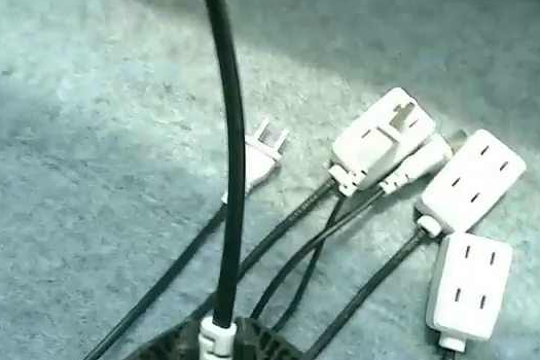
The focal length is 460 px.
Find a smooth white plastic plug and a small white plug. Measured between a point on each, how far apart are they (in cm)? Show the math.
Smooth white plastic plug: pixel (395, 124), depth ≈ 23.1 cm
Small white plug: pixel (436, 151), depth ≈ 23.4 cm
Offset across the image ≈ 2.5 cm
Depth offset = 23.4 - 23.1 = 0.3 cm
Straight-line distance = √(offset across the image² + depth offset²) = √(2.5² + 0.3²) = 2.5 cm
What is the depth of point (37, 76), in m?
0.272
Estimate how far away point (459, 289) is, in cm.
22.5
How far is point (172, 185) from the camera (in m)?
0.260
